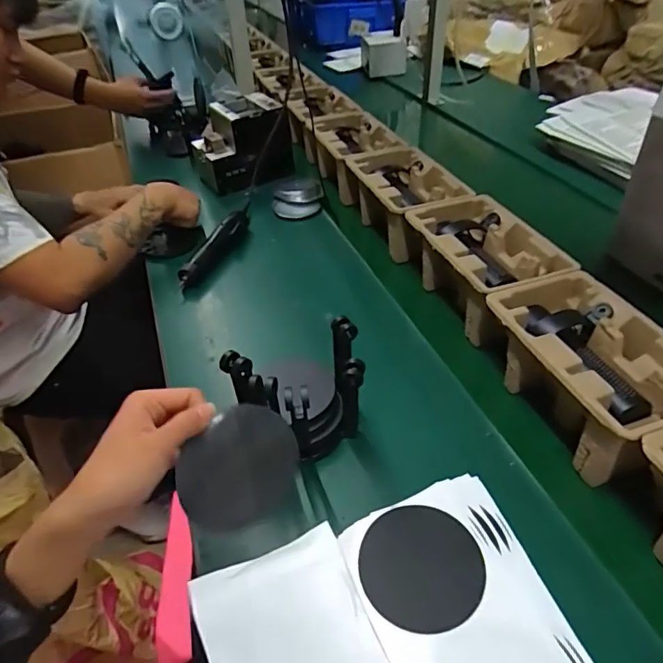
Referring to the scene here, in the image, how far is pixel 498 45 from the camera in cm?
190.5

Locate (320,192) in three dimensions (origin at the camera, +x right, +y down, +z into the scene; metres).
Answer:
(-0.024, -0.284, 1.013)

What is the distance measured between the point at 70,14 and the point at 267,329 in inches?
76.14

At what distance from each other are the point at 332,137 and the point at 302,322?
0.434 m

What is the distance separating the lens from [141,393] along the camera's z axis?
14.39 inches

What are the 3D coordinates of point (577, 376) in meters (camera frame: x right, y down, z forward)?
(0.246, 0.045, 0.494)

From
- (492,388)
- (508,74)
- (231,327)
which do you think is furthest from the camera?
(508,74)

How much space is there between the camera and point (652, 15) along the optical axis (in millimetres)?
1657

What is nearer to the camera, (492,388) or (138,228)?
(492,388)

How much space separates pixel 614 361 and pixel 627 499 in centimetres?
14.4

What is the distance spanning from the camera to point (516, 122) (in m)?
1.242

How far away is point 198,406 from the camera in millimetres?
360

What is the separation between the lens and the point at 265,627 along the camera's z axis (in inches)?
13.56

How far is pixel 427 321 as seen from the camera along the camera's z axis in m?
0.769

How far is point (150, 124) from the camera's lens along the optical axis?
129.5cm

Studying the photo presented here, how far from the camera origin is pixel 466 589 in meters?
0.371

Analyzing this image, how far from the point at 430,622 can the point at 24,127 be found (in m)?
1.469

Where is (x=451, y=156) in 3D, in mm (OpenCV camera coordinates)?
(349, -508, 1437)

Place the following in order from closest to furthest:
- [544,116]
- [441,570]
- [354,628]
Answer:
[354,628] → [441,570] → [544,116]

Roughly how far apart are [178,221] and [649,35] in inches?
69.60

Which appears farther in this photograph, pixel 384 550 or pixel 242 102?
pixel 242 102

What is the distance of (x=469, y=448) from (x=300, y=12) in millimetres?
2391
